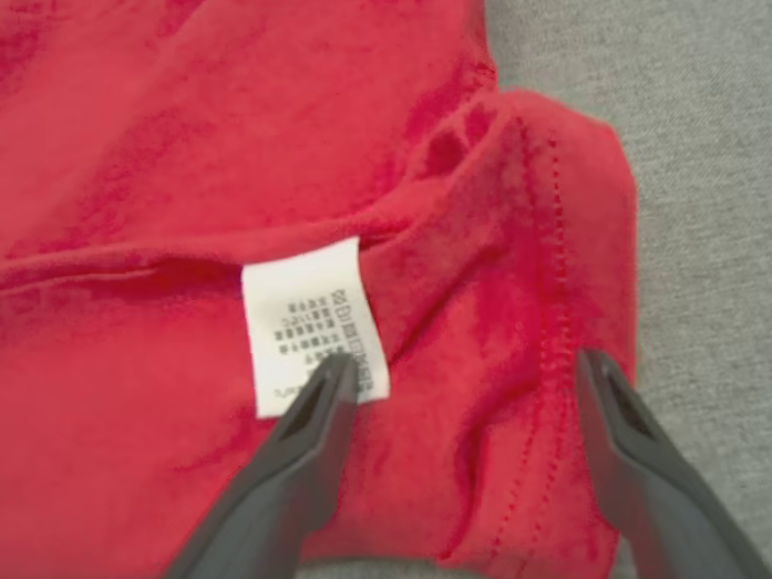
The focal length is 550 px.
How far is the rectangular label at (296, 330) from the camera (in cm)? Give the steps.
Actual size ≈ 2.6 cm
Opposite edges: (249, 338), (372, 318)
Apparent size = sqrt((372 - 249)^2 + (338 - 318)^2) = 125 px
Depth = focal length * actual size / apparent size = 550 * 2.6 / 125 = 11.4 cm
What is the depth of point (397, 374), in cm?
10.8
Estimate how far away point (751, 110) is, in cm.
13.2
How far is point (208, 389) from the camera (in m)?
0.113
